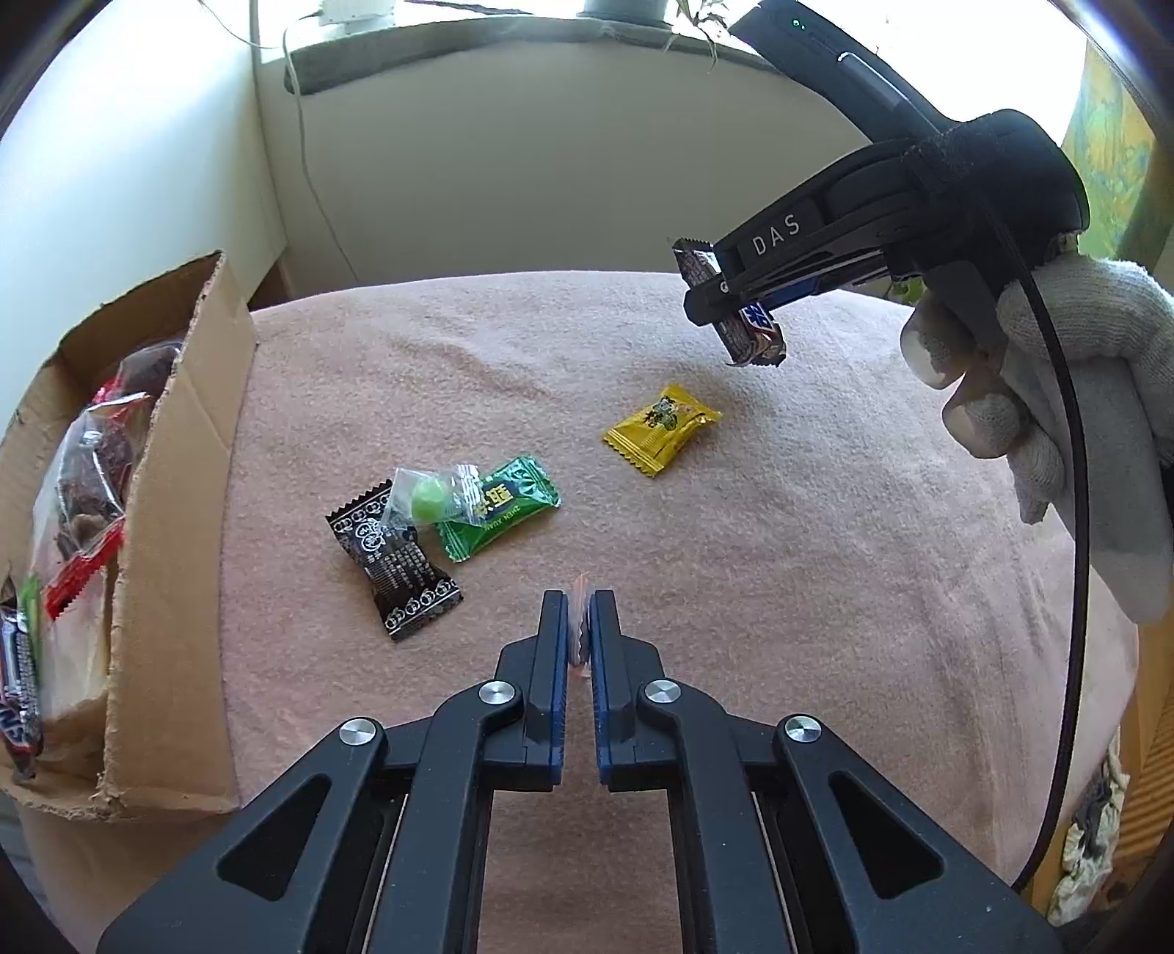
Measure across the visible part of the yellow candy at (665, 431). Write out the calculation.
True size ≈ 2.4 cm
Opposite edges: (643, 407), (682, 449)
Size in the image = √((682 − 643)² + (449 − 407)²) = 57 px
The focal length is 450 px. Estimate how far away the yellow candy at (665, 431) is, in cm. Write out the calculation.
Distance = focal length × true size / size in the image = 450 × 2.4 / 57 = 18.9 cm
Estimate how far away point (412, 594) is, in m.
0.14
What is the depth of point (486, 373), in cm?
20.0
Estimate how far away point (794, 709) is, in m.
0.13
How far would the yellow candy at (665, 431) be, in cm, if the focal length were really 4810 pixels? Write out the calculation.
Distance = focal length × true size / size in the image = 4810 × 2.4 / 57 = 202.5 cm
